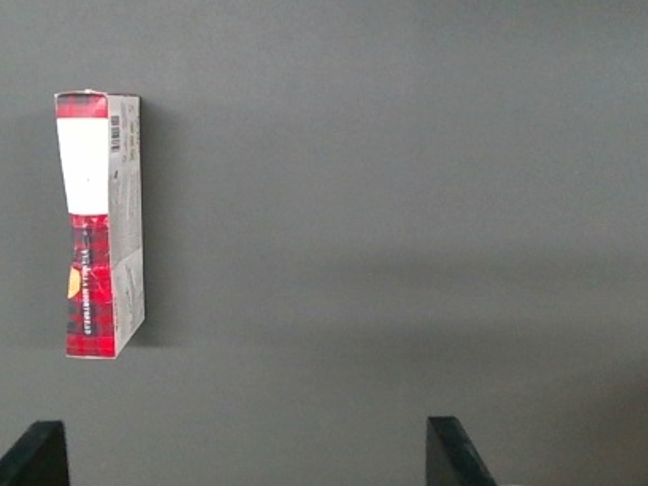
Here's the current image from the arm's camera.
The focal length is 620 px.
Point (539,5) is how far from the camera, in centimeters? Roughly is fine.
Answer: 51 cm
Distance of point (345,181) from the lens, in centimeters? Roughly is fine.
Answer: 54 cm
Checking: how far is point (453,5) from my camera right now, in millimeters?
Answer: 508 mm
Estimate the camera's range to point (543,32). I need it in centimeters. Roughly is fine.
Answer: 52 cm
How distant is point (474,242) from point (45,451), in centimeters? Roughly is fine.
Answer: 48 cm
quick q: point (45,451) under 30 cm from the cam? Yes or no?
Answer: Yes
